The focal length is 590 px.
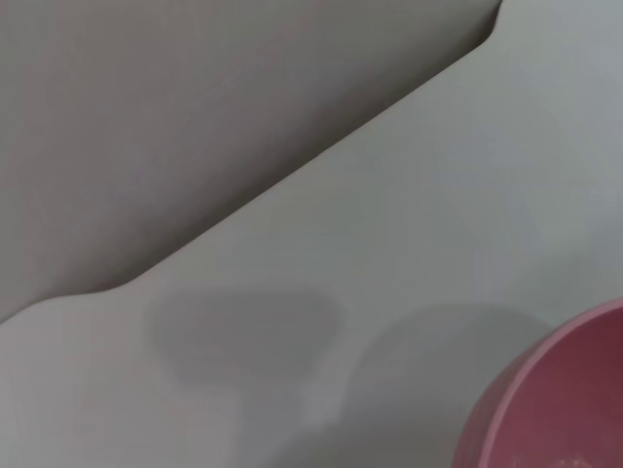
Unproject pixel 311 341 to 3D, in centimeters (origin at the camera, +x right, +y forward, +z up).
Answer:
(0.4, 32.4, -5.8)

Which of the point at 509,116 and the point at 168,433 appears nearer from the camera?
the point at 168,433

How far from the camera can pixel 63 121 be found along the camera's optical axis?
10.64 inches

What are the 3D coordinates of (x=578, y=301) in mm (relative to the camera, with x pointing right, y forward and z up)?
(151, 329, -36)

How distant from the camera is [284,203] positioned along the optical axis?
1.211 feet

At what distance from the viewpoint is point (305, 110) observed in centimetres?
38.5

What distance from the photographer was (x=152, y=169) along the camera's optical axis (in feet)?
1.083

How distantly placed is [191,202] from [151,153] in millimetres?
59

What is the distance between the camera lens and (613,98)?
0.397 metres

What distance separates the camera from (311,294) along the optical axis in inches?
13.29

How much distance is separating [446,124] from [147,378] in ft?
0.800

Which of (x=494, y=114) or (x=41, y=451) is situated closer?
(x=41, y=451)

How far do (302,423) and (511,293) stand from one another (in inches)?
5.36

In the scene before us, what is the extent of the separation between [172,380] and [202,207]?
0.386 feet

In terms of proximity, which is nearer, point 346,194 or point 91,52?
point 91,52

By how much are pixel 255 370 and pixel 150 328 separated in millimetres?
65

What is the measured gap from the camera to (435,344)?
1.052 ft

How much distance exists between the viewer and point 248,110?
0.348 metres

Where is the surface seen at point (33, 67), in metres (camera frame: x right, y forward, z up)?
(-0.110, 0.243, 0.068)

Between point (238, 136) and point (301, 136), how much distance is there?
0.189 ft

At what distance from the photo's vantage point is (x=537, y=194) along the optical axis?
364mm
